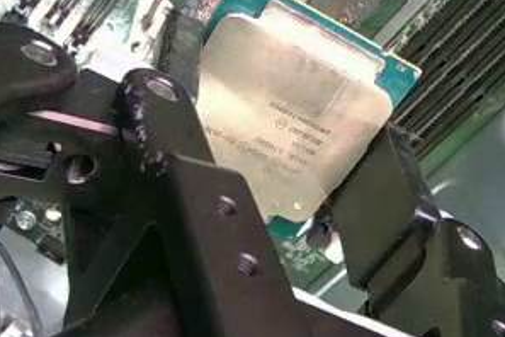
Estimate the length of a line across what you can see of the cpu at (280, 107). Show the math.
Physical size ≈ 4.0 cm
Opposite edges: (201, 55), (357, 157)
Apparent size = √((357 - 201)² + (157 - 55)²) = 186 px
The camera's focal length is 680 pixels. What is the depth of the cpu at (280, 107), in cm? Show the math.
Distance from the camera = focal length · physical size / apparent size = 680 · 4.0 / 186 = 14.6 cm
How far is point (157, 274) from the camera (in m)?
0.09
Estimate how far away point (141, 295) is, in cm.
7.8
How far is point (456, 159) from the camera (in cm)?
26.1
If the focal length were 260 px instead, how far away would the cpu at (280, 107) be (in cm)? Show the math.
Distance from the camera = focal length · physical size / apparent size = 260 · 4.0 / 186 = 5.6 cm
